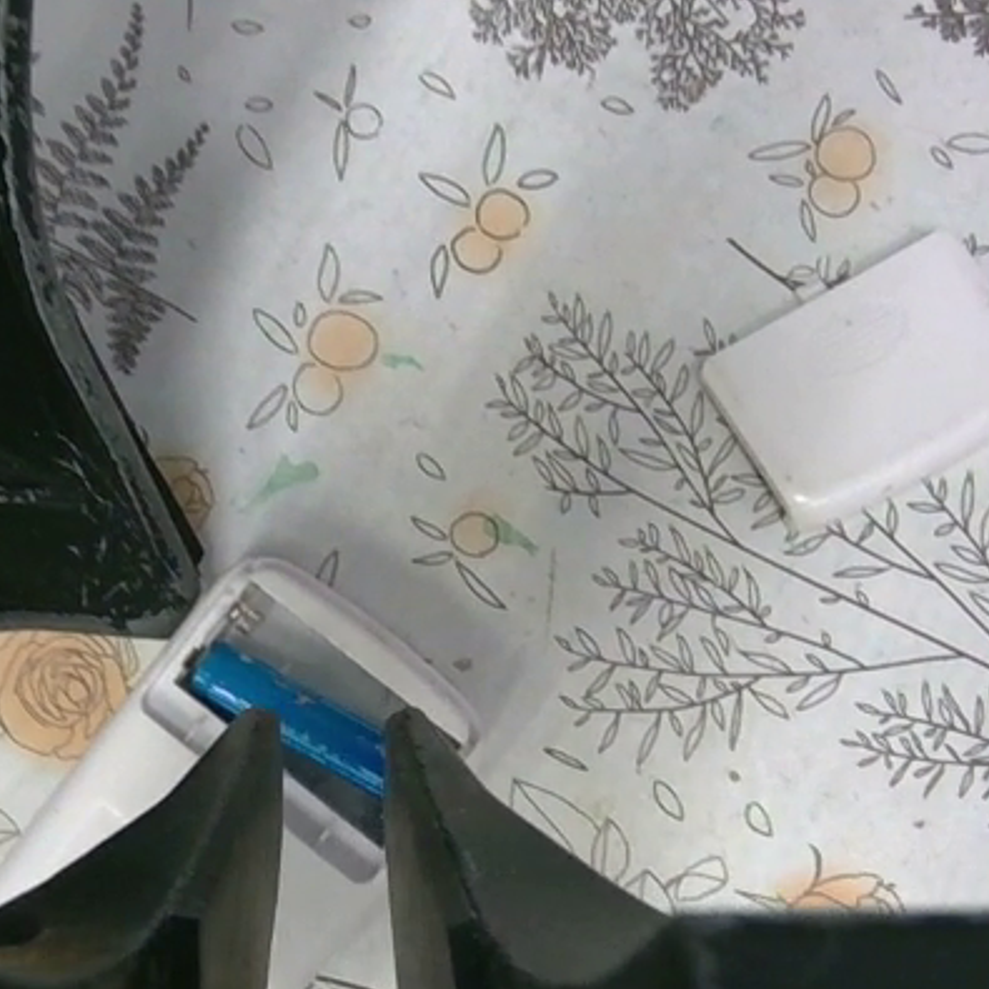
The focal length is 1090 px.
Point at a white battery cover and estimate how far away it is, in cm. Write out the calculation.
Location: (875, 369)
Endpoints: (826, 290), (933, 475)
Size in pixels = √((933 − 826)² + (475 − 290)²) = 214 px
Physical size ≈ 3.6 cm
Distance from the camera = focal length × physical size ÷ size in pixels = 1090 × 3.6 ÷ 214 = 18.3 cm
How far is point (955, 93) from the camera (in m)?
0.189
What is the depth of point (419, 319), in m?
0.197
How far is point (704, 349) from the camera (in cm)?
19.1
